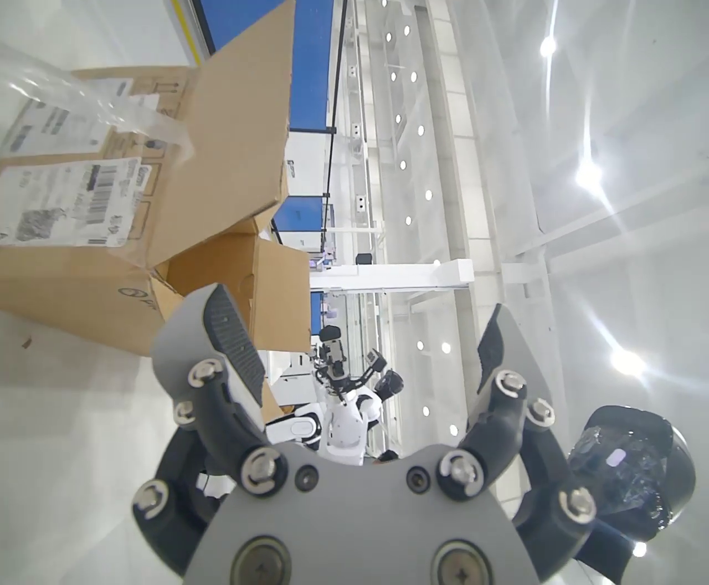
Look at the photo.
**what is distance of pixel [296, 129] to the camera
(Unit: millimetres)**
2840 mm.

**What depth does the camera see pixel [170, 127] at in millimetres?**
212 mm.

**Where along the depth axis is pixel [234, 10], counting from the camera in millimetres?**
1723 mm.

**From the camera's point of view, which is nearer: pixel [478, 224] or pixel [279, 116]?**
Pixel [279, 116].

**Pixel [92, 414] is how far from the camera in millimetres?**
296 mm.

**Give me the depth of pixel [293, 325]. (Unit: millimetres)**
530 mm.

